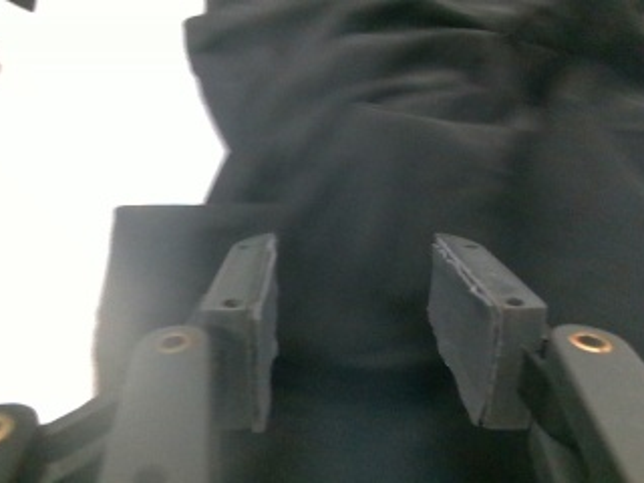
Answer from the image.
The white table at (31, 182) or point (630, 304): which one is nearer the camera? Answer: Comparing the white table at (31, 182) with point (630, 304), the nearer to the camera is point (630, 304).
